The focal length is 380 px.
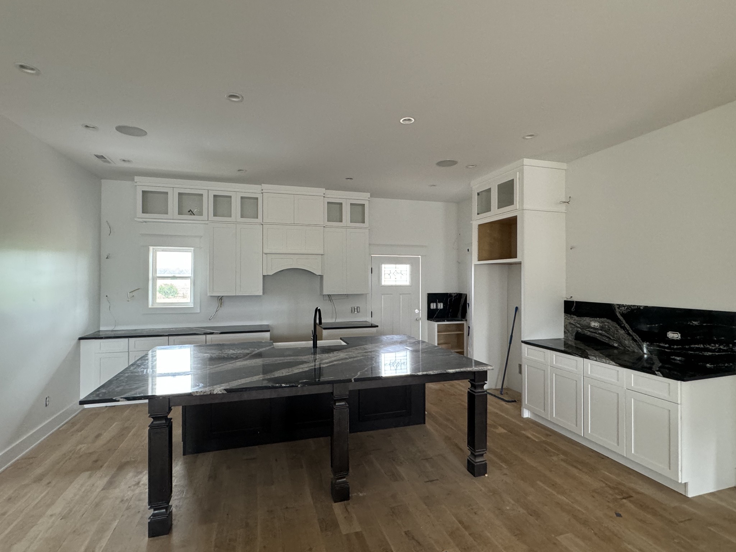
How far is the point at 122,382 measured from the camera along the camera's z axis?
2299mm

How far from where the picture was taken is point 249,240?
499cm

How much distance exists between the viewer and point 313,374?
2.56 m

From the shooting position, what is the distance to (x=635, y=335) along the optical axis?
3418mm

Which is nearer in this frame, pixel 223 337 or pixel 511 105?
pixel 511 105

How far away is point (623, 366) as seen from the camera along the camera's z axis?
113 inches

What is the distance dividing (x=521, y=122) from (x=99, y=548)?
3.97m

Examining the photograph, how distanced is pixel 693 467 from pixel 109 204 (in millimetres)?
6500

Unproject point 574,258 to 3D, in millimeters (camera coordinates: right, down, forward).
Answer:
(2235, -184, 4070)

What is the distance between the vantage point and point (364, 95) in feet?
8.54

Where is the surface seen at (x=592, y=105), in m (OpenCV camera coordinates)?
(1.63, -1.24, 2.73)

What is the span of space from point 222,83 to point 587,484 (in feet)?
12.3

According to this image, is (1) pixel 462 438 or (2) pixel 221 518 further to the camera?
(1) pixel 462 438

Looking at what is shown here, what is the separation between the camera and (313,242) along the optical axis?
5.18 m

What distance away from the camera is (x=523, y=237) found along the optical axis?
4.01m

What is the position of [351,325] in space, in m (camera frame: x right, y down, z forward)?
(-0.24, 0.70, 5.37)

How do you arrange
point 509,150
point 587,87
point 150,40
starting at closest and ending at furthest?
point 150,40 < point 587,87 < point 509,150

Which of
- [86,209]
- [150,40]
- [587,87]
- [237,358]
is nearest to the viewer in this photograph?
[150,40]

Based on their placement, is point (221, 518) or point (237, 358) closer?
point (221, 518)

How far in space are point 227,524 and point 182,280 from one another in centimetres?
366

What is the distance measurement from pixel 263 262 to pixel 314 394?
220 cm

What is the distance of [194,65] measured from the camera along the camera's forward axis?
87.9 inches

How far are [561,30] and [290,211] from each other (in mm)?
3795
